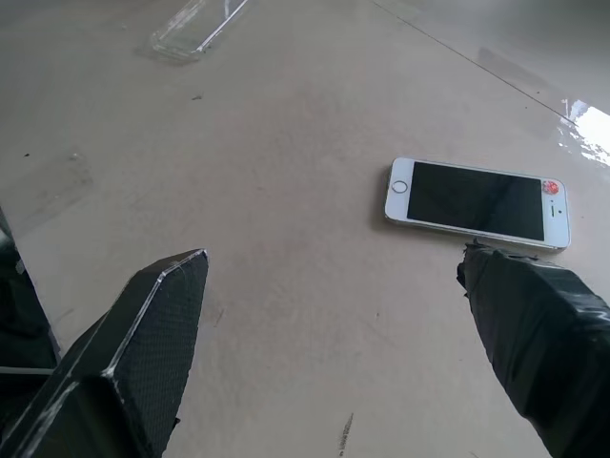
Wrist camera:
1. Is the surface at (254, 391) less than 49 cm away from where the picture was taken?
Yes.
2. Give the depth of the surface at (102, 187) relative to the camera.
That's 28.8 cm.
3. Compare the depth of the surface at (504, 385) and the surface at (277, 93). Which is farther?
The surface at (277, 93), by depth.
